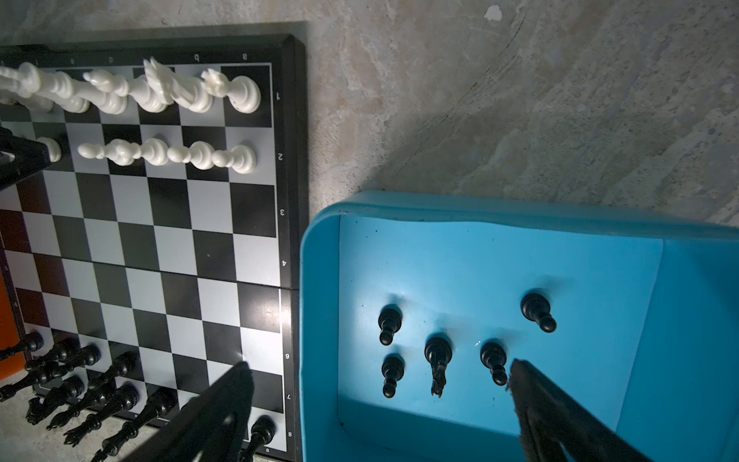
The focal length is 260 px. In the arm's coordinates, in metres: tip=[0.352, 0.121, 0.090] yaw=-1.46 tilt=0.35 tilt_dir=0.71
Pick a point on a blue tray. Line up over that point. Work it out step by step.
Blue tray: at (316, 280)
Going straight down, the gripper lands at: (400, 285)
Error right in the picture ≈ -0.039 m
Error up in the picture ≈ 0.016 m
Picture right, in the arm's axes = (cos(yaw), sin(yaw)) = (cos(-1.46), sin(-1.46)) = (0.111, -0.994)
Picture up, in the arm's axes = (-sin(yaw), cos(yaw)) = (0.994, 0.111)
Move = error right × picture right + error up × picture up = -0.039 × (0.111, -0.994) + 0.016 × (0.994, 0.111) = (0.012, 0.041) m
New position = tip + move = (0.352, 0.121) + (0.012, 0.041) = (0.364, 0.162) m
Length of the move = √(0.012² + 0.041²) = 0.043 m
Lined up to begin with (within 0.02 m)? 0.043 ≥ 0.02, so no
